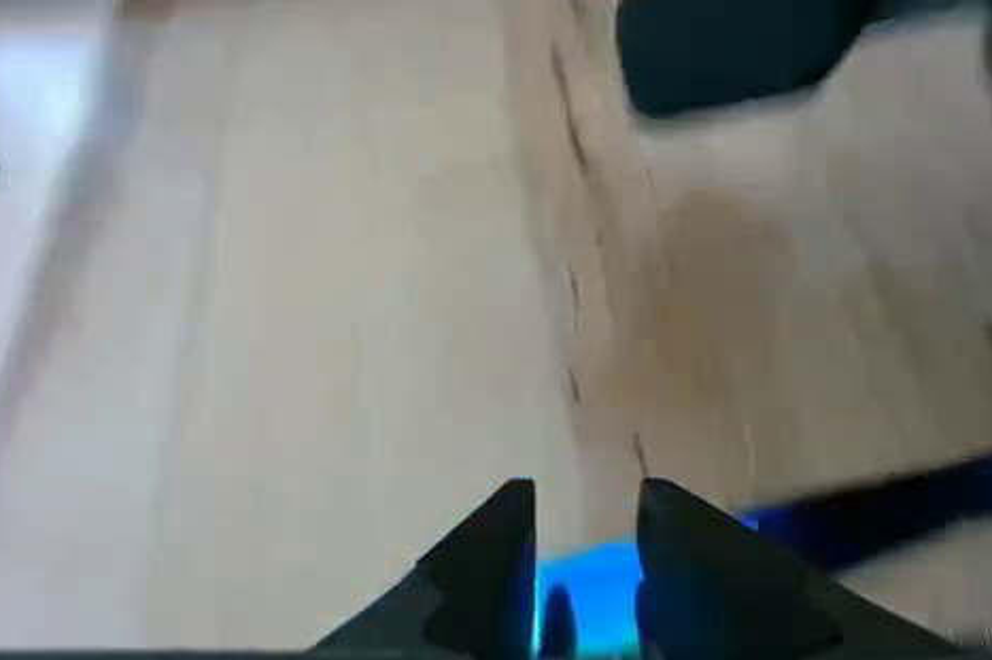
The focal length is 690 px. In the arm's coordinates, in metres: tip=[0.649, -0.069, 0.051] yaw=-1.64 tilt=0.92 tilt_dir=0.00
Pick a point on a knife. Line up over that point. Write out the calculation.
Knife: at (585, 591)
Where the gripper would land: (592, 568)
Error right in the picture ≈ -0.002 m
Error up in the picture ≈ -0.004 m
Picture right, in the arm's axes = (cos(yaw), sin(yaw)) = (cos(-1.64), sin(-1.64)) = (-0.069, -0.998)
Picture up, in the arm's axes = (-sin(yaw), cos(yaw)) = (0.998, -0.069)
Move = error right × picture right + error up × picture up = -0.002 × (-0.069, -0.998) + (-0.004) × (0.998, -0.069) = (-0.004, 0.002) m
Goal = tip + move = (0.649, -0.069) + (-0.004, 0.002) = (0.645, -0.067) m
Distance to move = √((-0.004)² + 0.002²) = 0.004 m
Lined up before the move (within 0.02 m)? 0.004 < 0.02, so yes
